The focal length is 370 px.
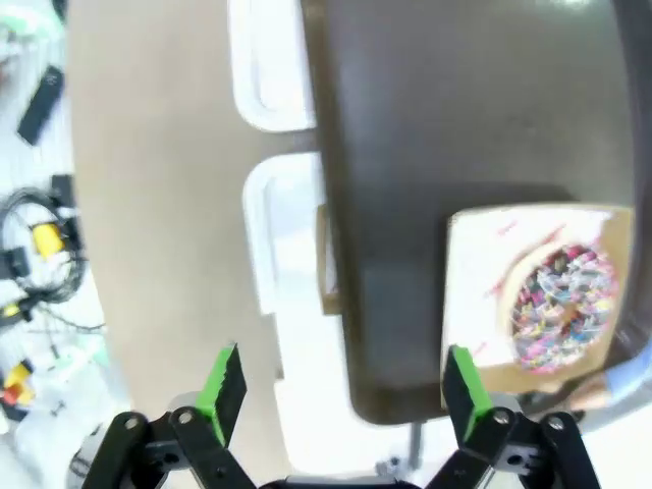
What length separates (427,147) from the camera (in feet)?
0.739

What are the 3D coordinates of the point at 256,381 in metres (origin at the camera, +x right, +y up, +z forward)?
(-0.098, -0.177, 0.484)

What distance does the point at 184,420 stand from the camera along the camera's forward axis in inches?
3.61

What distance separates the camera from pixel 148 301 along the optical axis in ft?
1.464

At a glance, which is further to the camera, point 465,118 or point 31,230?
point 31,230

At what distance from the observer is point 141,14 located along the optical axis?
347 mm

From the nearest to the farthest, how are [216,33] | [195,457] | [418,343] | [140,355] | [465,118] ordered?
[195,457], [465,118], [418,343], [216,33], [140,355]

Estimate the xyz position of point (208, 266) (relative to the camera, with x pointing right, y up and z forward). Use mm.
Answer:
(-145, -16, 437)

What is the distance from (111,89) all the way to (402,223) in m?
0.388

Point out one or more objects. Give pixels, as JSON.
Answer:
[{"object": "donut", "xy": [565, 307]}]

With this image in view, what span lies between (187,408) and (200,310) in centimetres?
37.7

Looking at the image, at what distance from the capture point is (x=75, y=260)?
55.9 cm

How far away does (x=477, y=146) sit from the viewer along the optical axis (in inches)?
8.81

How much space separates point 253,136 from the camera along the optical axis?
39.8cm

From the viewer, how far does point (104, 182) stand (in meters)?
0.402

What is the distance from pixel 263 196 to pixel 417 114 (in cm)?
21.9

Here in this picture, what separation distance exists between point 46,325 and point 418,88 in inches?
30.78
